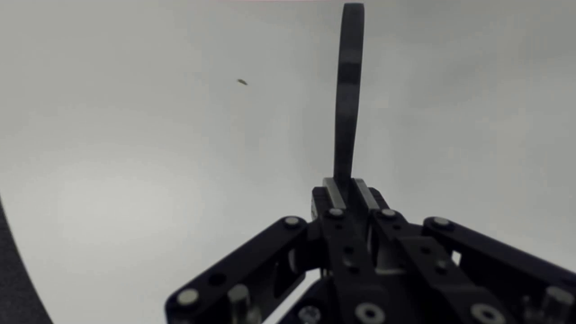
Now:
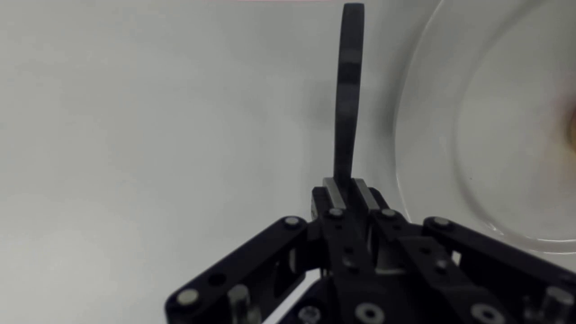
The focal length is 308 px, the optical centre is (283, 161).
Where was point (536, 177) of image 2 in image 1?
out of view
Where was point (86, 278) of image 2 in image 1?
[262, 25]
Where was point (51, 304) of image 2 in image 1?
[221, 59]
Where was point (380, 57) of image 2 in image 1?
out of view
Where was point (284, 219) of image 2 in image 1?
on the gripper
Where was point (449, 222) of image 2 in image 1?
on the gripper
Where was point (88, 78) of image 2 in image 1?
out of view
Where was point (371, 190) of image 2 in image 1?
on the gripper
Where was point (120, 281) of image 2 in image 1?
[297, 31]
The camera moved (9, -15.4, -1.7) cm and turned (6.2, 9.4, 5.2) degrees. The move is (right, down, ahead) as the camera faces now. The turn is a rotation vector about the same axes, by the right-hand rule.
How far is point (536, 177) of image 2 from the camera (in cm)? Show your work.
Same point in image 1: out of view, so can't triangulate
Depth ≈ 20.3 cm
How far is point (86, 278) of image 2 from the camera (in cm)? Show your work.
Same point in image 1: (262, 25)
Lens distortion: small
Corrected for the turn = (262, 25) rotated by (-6.2, -9.4, -5.2) degrees = (201, 65)
Shift in y = 65 − 278 = -213 px
Pixels from centre = 65 − 161 = -96 px
Depth = (focal length × move down − pixels from centre × move ahead) ÷ shift = (308 × (-15.4) − (-96) × (-1.7)) ÷ (-213) = (-4743.2 − 163.2) ÷ (-213) = -4906.4 ÷ (-213) = 23.0 cm
